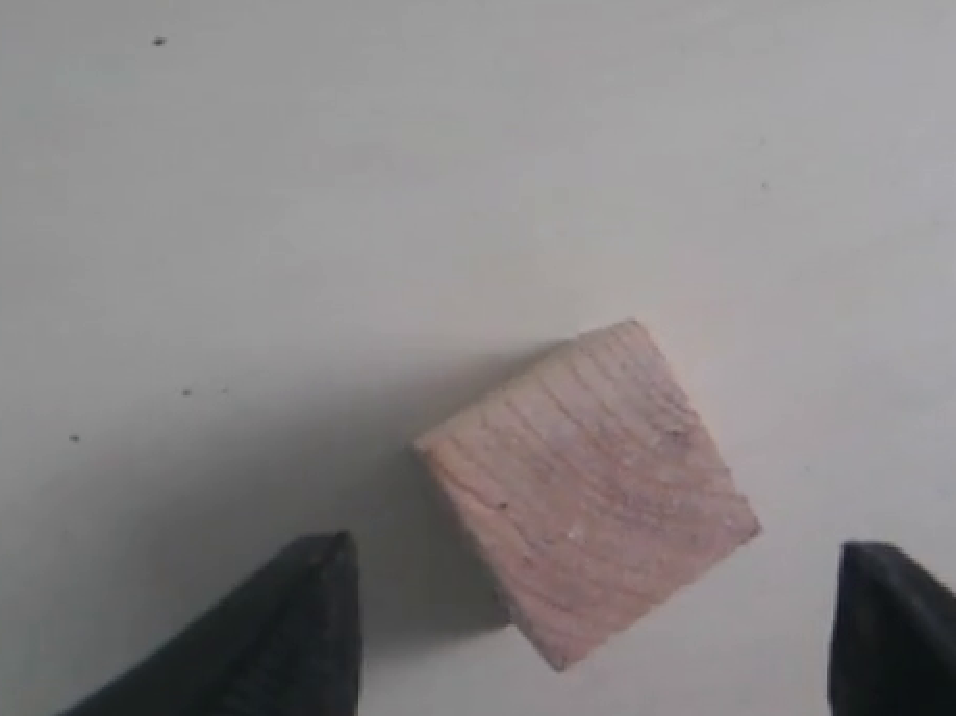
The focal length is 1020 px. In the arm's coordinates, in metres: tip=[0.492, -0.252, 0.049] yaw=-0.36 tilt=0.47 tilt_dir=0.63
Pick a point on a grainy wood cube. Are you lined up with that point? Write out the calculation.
Grainy wood cube: pixel (586, 479)
Where the gripper would land: (552, 564)
Offset right in the picture ~ 0.005 m
Offset up in the picture ~ 0.012 m
Picture right, in the arm's axes = (cos(yaw), sin(yaw)) = (cos(-0.36), sin(-0.36)) = (0.936, -0.352)
Picture up, in the arm's axes = (-sin(yaw), cos(yaw)) = (0.352, 0.936)
Move = offset right * picture right + offset up * picture up = 0.005 * (0.936, -0.352) + 0.012 * (0.352, 0.936) = (0.009, 0.009) m
Goal = tip + move = (0.492, -0.252) + (0.009, 0.009) = (0.501, -0.243) m
Length of the move = sqrt(0.009**2 + 0.009**2) = 0.013 m
Lined up (within 0.02 m)? 0.013 < 0.02, so yes
